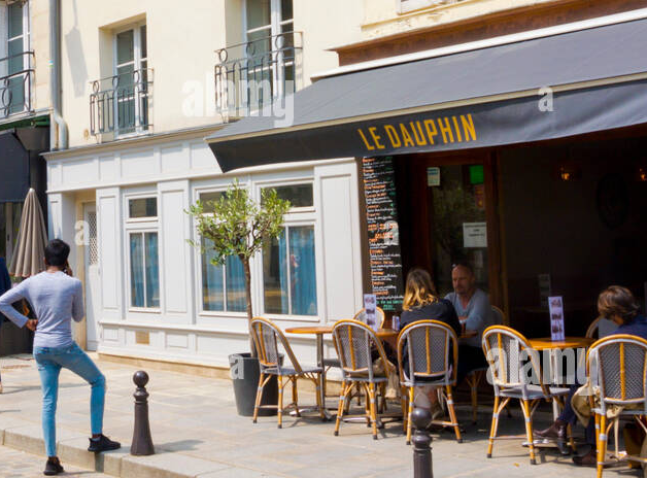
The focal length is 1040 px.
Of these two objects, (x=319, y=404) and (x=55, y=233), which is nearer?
(x=319, y=404)

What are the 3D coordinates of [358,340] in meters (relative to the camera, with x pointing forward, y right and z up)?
(8.60, 0.27, -0.82)

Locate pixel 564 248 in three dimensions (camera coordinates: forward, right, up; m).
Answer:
(12.12, 2.72, -0.10)

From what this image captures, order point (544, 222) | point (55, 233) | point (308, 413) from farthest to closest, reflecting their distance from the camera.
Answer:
1. point (55, 233)
2. point (544, 222)
3. point (308, 413)

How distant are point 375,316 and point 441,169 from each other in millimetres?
1789

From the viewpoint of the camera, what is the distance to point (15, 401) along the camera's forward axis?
35.0 feet

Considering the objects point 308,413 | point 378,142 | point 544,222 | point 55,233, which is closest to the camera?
point 378,142

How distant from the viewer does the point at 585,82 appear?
21.3ft

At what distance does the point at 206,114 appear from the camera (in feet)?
39.5

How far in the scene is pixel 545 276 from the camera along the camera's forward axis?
11.4 m

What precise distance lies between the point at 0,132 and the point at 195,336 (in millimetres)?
4576

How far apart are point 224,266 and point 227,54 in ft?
8.09

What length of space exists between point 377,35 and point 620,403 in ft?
15.0

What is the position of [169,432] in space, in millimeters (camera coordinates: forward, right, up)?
(8722, -1286, -1601)

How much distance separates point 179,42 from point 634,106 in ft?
24.2

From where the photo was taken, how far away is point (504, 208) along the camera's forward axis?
10.0m

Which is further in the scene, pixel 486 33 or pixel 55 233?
pixel 55 233

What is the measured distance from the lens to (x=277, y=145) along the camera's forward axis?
28.2 ft

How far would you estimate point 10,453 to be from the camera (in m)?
8.53

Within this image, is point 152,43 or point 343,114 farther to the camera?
point 152,43

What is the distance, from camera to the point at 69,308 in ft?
24.7

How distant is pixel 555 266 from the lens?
1189 cm

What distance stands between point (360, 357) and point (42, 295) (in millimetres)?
2672
